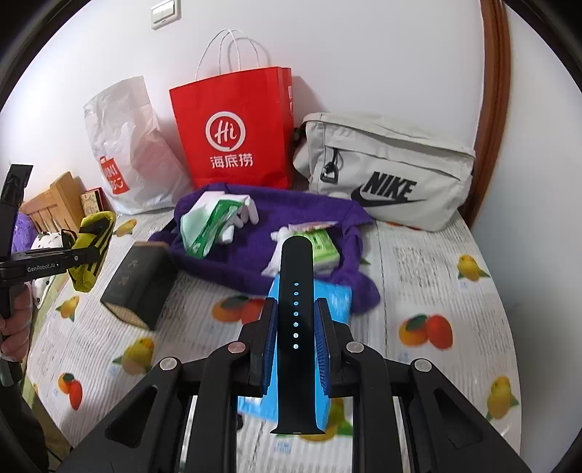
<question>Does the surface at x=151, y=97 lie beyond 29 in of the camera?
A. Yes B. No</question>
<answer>B</answer>
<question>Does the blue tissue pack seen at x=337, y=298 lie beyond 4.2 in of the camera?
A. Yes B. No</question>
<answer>A</answer>
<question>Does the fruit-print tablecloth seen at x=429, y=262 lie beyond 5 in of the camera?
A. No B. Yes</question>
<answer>B</answer>
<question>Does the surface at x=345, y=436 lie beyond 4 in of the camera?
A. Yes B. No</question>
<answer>A</answer>
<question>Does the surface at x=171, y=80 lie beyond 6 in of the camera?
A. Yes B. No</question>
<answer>A</answer>
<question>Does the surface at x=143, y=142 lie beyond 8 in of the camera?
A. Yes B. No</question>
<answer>A</answer>
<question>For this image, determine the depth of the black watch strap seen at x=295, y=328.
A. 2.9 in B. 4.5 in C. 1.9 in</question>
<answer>B</answer>
